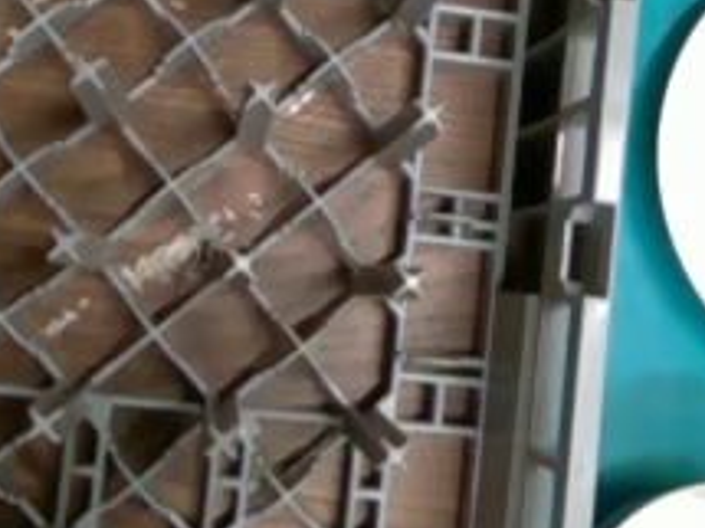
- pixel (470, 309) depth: 410 millimetres
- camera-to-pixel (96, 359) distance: 393 millimetres
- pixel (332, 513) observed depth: 402 millimetres
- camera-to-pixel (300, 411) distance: 400 millimetres
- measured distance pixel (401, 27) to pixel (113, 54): 110 millimetres
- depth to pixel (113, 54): 401 millimetres
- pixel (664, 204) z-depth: 415 millimetres
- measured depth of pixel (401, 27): 405 millimetres
